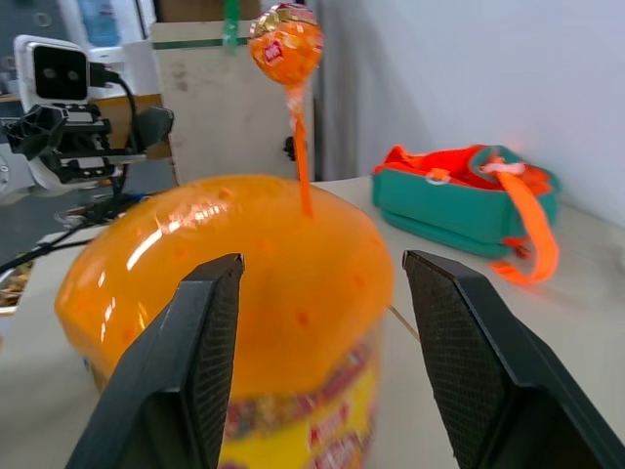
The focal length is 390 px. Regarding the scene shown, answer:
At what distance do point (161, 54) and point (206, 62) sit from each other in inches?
4.12

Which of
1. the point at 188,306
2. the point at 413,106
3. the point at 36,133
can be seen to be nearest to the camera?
the point at 188,306

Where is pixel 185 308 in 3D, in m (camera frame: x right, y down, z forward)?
(-0.022, 0.014, 0.070)

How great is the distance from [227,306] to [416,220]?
0.516m

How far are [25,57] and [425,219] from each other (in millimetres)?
472

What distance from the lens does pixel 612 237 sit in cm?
49.8

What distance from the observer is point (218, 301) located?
0.248ft

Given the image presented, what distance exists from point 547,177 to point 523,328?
21.13 inches

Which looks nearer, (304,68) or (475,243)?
(304,68)

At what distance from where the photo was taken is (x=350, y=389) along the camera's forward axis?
0.169m

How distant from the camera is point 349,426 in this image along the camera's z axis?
0.182 m

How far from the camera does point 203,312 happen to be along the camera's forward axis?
6.9 centimetres

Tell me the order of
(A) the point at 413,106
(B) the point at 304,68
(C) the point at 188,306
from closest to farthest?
1. (C) the point at 188,306
2. (B) the point at 304,68
3. (A) the point at 413,106

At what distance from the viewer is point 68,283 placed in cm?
17.6

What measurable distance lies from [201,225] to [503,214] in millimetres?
404

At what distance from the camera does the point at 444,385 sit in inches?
3.03

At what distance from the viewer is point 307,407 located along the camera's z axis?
153 millimetres

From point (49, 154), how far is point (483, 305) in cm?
30.2

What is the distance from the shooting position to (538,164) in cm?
65.3

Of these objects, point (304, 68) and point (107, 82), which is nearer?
point (304, 68)

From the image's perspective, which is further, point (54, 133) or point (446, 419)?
point (54, 133)

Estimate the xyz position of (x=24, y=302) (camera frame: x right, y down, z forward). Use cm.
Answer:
(-32.7, 8.1, 44.3)

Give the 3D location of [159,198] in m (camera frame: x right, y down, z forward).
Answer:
(-0.078, -0.018, 0.204)
